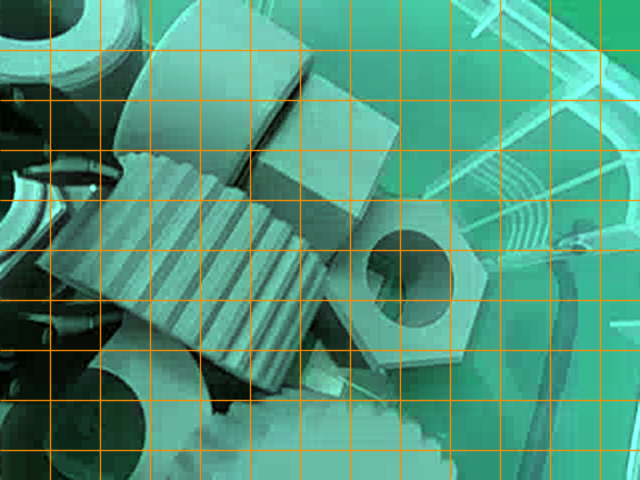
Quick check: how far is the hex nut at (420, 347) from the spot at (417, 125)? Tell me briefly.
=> ~0.115 meters
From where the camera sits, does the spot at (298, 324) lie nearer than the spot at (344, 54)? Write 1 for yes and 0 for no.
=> 1
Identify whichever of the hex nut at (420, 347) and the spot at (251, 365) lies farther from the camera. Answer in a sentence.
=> The hex nut at (420, 347) is the farther one.
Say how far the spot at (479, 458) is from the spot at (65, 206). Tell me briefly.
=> Just about 0.209 meters.
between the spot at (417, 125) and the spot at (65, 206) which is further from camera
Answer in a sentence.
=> The spot at (417, 125) is the more distant one.
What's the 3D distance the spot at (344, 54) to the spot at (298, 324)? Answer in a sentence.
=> It's about 0.132 meters.
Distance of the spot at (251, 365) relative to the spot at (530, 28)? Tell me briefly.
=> 0.164 meters or so.
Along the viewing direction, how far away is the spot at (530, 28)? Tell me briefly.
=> 0.169 meters or so.
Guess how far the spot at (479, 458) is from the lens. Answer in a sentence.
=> The camera is 0.182 meters from the spot at (479, 458).
